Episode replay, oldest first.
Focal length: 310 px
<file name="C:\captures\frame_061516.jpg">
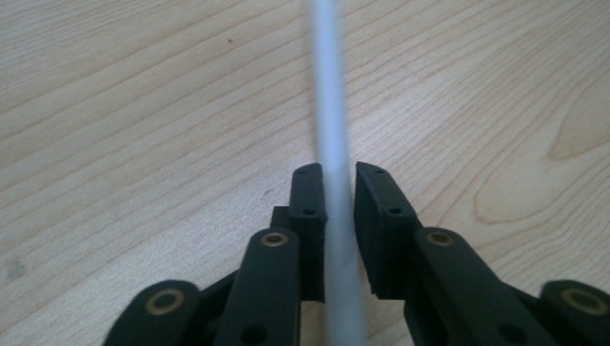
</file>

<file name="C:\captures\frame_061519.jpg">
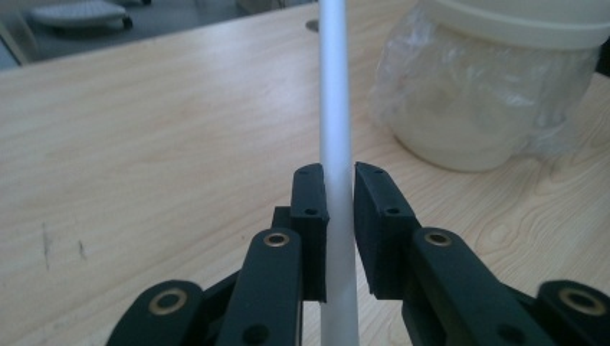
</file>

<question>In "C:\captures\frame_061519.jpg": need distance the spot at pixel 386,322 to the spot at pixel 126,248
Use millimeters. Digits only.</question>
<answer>189</answer>
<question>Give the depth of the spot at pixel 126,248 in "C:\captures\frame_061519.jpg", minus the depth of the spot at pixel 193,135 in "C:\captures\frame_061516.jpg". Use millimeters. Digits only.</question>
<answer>104</answer>
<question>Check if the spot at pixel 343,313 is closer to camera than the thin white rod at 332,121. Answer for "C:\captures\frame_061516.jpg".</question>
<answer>Yep</answer>
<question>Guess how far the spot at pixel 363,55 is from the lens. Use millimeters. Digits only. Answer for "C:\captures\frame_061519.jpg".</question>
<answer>436</answer>
